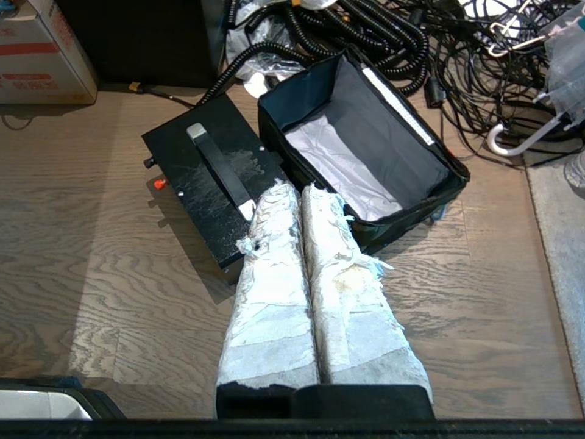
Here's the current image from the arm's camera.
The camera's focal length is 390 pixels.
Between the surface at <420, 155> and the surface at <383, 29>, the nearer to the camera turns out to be the surface at <420, 155>.
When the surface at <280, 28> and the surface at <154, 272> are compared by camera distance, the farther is the surface at <280, 28>.
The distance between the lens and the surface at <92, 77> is 80.0 centimetres.
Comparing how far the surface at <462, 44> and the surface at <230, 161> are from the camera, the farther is the surface at <462, 44>.
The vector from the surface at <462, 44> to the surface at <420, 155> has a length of 39.3 centimetres.
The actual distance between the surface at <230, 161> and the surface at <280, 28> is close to 40.3 centimetres.
